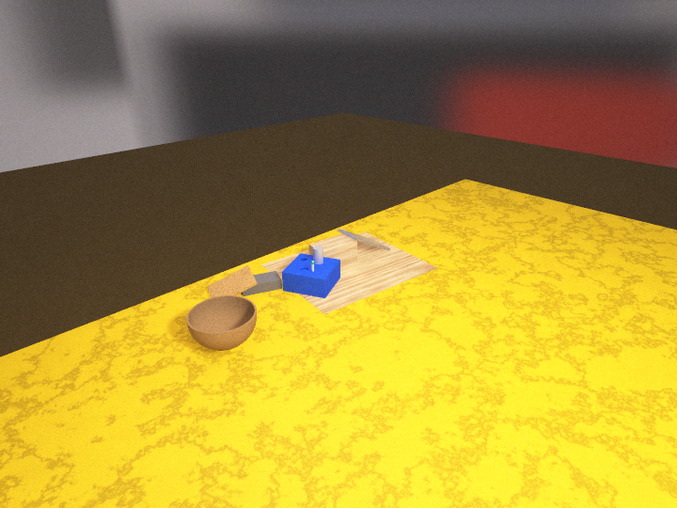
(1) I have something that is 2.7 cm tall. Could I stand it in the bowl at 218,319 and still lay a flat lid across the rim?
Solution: yes
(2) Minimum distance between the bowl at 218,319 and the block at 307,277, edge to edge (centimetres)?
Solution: 13.8
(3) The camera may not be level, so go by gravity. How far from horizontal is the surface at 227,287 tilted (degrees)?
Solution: 20
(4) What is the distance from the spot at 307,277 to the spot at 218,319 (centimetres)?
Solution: 19.9
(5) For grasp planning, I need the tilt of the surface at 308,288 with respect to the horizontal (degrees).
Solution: 90
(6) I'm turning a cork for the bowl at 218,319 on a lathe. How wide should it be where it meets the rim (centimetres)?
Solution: 11.2
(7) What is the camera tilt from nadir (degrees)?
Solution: 64
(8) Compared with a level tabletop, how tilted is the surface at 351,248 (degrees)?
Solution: 89
